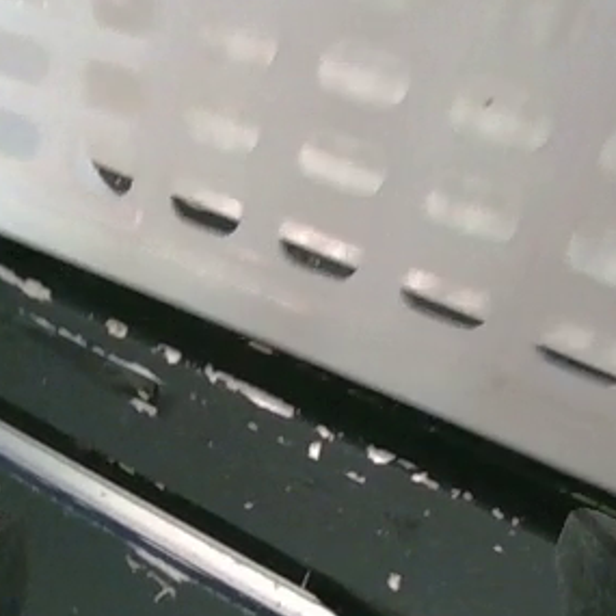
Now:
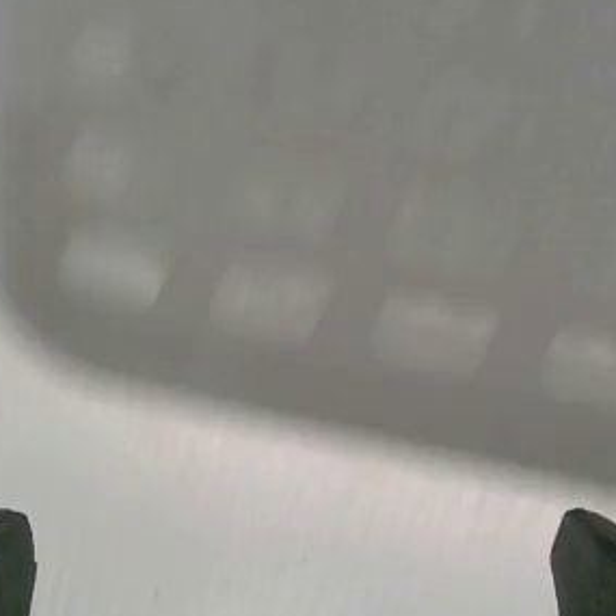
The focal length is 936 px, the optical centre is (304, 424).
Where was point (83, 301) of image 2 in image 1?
out of view
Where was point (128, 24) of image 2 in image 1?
out of view
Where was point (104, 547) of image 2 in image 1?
out of view
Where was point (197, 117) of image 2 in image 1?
out of view
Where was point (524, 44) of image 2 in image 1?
out of view
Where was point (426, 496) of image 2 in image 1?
out of view
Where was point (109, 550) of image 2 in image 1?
out of view
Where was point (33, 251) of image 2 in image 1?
out of view
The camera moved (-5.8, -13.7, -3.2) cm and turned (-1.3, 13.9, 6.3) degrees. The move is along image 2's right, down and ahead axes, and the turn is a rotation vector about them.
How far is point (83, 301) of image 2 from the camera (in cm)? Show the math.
Same point in image 1: out of view, so can't triangulate
Depth: about 20.8 cm
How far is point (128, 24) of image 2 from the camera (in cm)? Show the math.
Same point in image 1: out of view, so can't triangulate
Depth: about 18.4 cm
